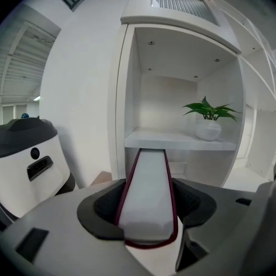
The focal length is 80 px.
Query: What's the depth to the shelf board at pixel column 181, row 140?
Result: 13.3 cm
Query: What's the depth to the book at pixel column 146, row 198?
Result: 6.1 cm
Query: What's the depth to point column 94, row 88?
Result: 41.9 cm
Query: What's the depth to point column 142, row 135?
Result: 17.3 cm
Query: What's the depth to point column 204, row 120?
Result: 12.8 cm
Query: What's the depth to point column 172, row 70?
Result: 23.5 cm
